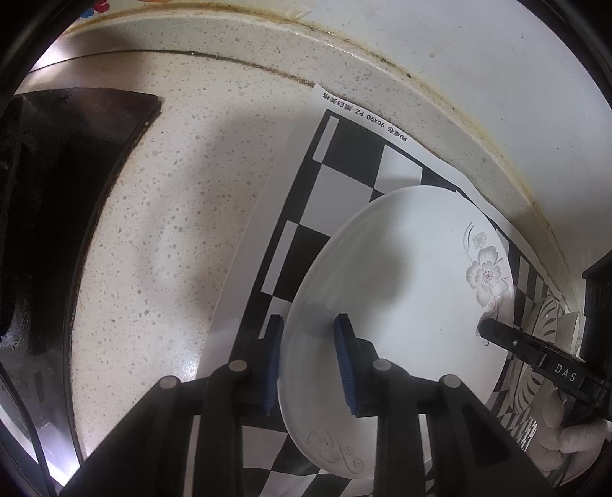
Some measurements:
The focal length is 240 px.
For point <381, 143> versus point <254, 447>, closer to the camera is point <254, 447>.
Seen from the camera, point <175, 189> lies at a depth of 135 mm.
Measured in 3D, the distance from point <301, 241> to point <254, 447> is 161 mm.
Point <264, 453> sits 134 mm from the camera.
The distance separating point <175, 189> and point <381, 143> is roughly 164 mm.
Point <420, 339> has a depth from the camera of 153 mm.
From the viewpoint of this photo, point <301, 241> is 153 mm away.
